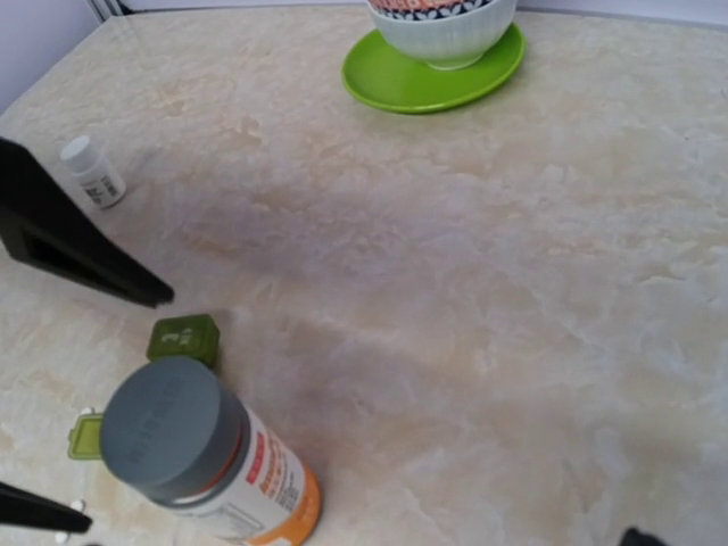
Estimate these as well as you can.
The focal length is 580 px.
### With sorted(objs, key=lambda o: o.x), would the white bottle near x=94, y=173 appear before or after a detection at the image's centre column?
before

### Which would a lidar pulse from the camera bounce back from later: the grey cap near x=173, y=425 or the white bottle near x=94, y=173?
the white bottle

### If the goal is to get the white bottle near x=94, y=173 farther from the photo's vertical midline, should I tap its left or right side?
right

